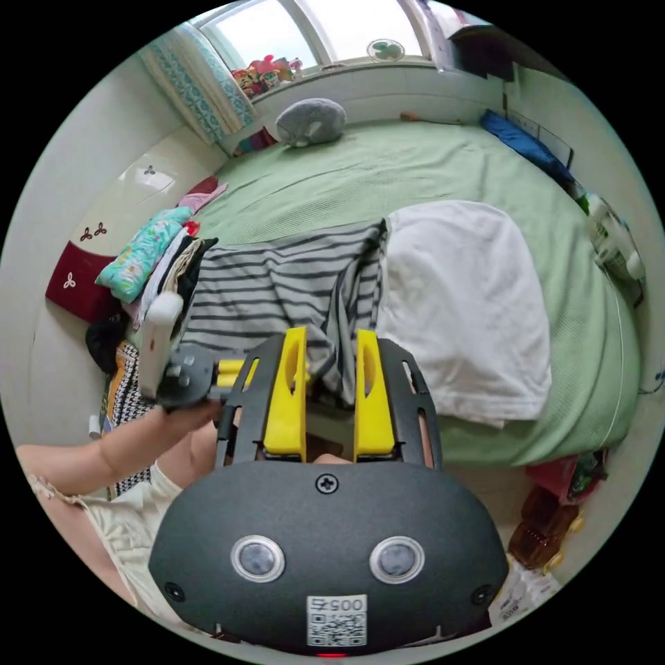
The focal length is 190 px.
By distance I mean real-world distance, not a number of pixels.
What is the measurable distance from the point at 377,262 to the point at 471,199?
1.009 ft

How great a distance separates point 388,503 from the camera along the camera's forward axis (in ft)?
0.129

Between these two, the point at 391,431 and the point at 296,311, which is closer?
the point at 391,431

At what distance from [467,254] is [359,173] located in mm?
463

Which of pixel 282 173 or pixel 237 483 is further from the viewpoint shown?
pixel 282 173

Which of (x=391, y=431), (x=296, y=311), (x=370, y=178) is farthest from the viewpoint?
(x=370, y=178)

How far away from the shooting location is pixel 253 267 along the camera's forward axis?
408 millimetres

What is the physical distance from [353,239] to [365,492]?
382 millimetres

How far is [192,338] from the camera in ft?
1.323

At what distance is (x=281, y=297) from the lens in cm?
37.0

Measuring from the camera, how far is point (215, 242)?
0.531m

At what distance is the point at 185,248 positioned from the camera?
480 mm

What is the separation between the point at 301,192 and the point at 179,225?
1.963ft

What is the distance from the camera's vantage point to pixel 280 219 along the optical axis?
0.467 meters

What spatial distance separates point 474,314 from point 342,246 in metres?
0.266

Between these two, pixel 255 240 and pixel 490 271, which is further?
pixel 255 240

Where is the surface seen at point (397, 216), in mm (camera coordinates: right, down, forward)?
(113, -215, 298)

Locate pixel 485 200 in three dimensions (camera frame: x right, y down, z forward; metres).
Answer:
(0.362, -0.322, 0.305)

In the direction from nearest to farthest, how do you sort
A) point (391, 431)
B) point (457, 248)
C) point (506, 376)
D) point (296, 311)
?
1. point (391, 431)
2. point (506, 376)
3. point (457, 248)
4. point (296, 311)

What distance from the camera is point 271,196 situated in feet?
1.806

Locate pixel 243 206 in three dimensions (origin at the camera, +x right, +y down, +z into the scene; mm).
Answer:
(-348, -493, 593)

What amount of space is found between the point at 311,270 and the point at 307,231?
0.134 m

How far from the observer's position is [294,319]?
33.7 centimetres
